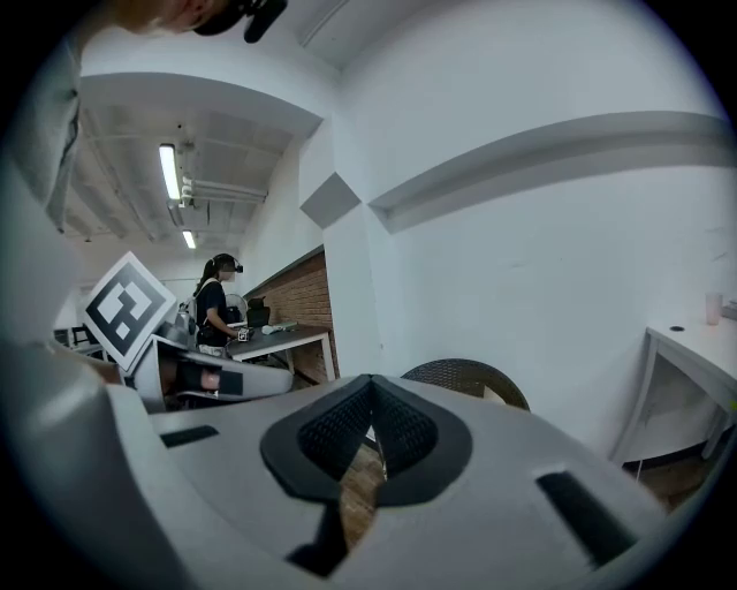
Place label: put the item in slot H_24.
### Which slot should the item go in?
H_24

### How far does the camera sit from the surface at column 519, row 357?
~54.7cm

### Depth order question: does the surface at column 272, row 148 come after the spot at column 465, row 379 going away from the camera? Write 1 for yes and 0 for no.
1

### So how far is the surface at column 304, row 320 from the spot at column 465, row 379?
~165.9cm

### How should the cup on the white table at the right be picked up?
Grip it gently around its sides and keep it upright so that it doesn't tip or get crushed.

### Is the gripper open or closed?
The gripper's fingers are closed at their tips.

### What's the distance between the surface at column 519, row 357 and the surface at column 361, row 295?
~77.4cm

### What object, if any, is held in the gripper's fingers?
Nothing.

